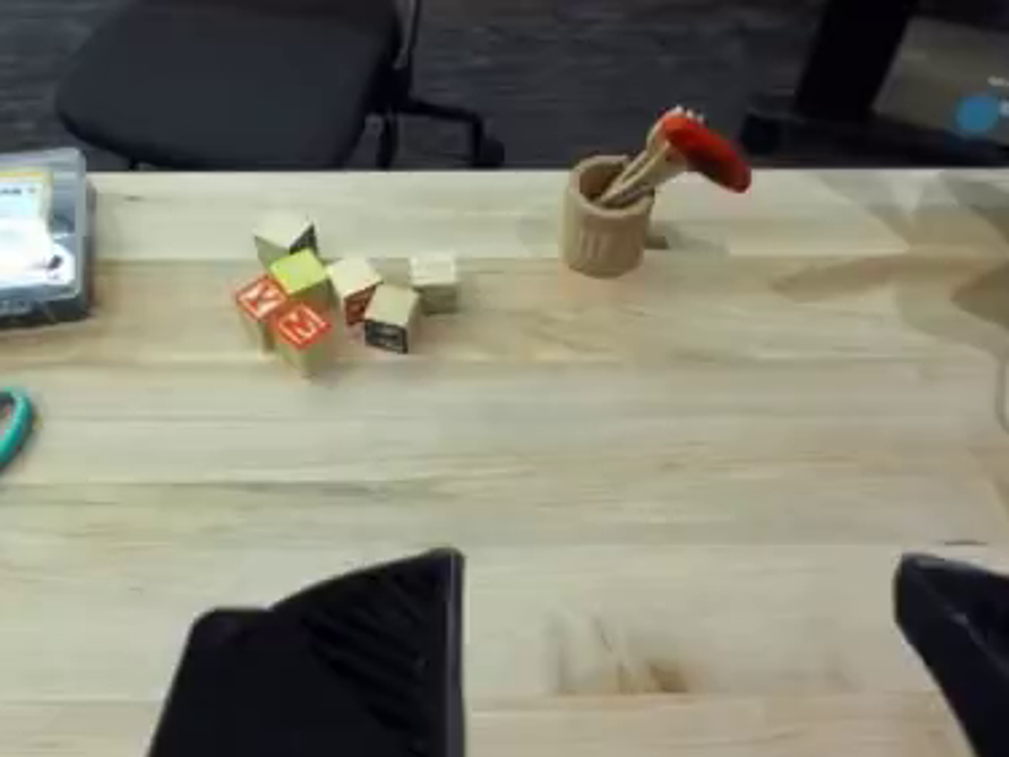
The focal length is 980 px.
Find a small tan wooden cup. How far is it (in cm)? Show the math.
Location: (599, 229)
Opposite edges: (602, 276), (613, 156)
Span in pixels = sqrt((613 - 602)^2 + (276 - 156)^2) = 121 px
True span ≈ 7.9 cm
Distance from the camera = focal length * true span / span in pixels = 980 * 7.9 / 121 = 64.0 cm
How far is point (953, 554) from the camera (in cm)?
57.8
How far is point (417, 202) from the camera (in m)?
0.721
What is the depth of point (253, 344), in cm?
65.8
